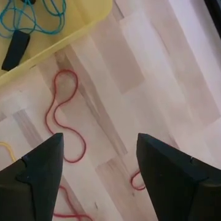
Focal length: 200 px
> is the surface at <141, 131> closer than 17 cm to the camera
no
> From this vantage point, how far off is the surface at <184, 91> in centimetres? Digits only.
32.5
> how far away is the surface at <22, 96> from the camera in this shot
Give it in centimetres. Digits only.
26.4
> Is the gap between the camera and the surface at <122, 26> smaller than 40 cm?
yes
> What's the camera depth reading for the surface at <71, 23> in centimetres? Digits only.
27.4
> depth of the surface at <105, 129>
Give it in centimetres. Digits only.
29.7
> Along the viewing direction, how far away is the surface at <1, 27> in centimetres? Digits only.
25.0
> For the log: distance between the surface at <141, 131> and the surface at <184, 91> in centimetres? Digits only.
9.2
